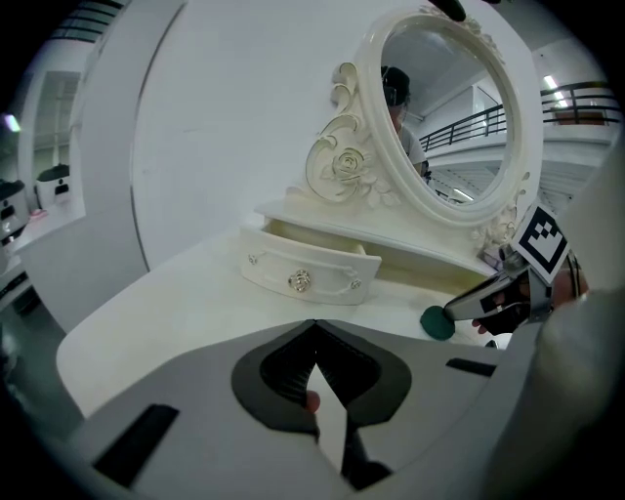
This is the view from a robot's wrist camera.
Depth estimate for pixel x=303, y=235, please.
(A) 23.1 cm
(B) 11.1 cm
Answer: A
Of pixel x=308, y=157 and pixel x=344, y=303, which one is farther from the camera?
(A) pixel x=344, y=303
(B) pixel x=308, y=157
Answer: B
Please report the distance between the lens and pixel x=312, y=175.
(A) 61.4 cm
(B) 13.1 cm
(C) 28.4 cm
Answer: C
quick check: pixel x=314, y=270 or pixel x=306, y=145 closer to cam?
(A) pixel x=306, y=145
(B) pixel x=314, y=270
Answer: B
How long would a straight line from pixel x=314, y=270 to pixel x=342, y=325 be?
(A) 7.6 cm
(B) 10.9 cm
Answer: A
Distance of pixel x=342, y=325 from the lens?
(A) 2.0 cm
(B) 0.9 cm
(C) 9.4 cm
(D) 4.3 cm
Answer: C
